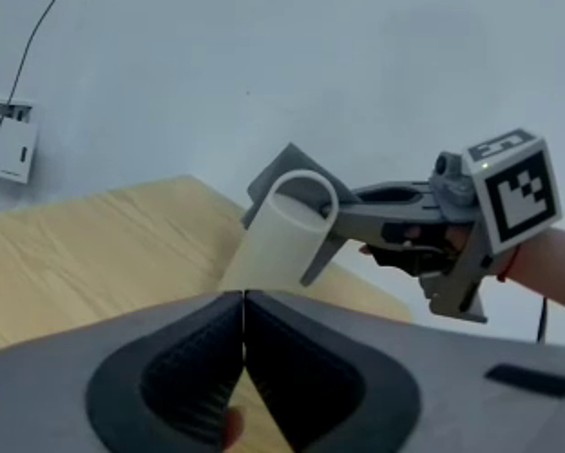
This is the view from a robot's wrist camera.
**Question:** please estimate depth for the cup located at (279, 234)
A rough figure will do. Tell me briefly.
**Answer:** Somewhere near 0.21 metres.

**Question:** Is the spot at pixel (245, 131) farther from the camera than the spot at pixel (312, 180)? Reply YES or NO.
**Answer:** YES

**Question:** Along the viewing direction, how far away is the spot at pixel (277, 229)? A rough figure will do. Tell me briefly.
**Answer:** Around 0.21 metres.

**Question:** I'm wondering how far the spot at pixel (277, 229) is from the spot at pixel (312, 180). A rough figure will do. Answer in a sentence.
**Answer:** I get 0.05 metres.

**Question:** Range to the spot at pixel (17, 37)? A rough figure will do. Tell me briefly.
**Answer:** Maybe 0.41 metres.

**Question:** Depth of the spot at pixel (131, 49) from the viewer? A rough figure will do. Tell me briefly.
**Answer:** Approximately 0.58 metres.

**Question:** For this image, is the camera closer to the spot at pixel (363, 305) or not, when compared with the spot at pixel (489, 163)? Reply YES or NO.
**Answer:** NO

